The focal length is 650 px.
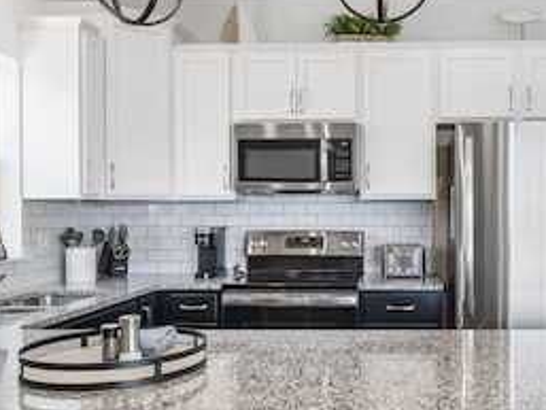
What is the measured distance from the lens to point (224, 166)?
3.88 m

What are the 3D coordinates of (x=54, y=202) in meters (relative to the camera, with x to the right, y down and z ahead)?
(-1.18, -0.01, 3.91)

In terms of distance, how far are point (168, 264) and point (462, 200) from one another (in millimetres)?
1904

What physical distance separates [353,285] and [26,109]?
74.5 inches

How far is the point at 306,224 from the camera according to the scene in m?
4.05

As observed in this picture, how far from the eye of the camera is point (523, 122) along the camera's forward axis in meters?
3.17

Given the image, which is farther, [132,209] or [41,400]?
[132,209]

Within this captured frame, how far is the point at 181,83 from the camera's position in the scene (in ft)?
12.9

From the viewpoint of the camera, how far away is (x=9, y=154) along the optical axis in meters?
3.57

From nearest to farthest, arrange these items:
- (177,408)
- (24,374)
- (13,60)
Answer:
(177,408), (24,374), (13,60)

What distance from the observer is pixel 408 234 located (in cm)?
392

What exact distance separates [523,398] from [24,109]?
3.08m

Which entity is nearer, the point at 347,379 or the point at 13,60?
the point at 347,379

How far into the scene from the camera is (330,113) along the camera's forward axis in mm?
3758

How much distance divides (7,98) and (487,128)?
243 centimetres

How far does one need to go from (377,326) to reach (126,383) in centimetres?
215

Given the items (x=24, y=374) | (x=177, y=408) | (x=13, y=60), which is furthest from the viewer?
(x=13, y=60)

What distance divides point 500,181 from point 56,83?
230 cm

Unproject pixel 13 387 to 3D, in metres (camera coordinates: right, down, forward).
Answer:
(-0.52, 0.38, 1.45)

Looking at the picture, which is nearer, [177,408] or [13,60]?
[177,408]

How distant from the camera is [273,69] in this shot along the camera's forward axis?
383cm

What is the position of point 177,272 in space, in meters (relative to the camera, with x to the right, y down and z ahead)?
(-0.56, 0.42, 4.16)

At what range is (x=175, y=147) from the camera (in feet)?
12.9
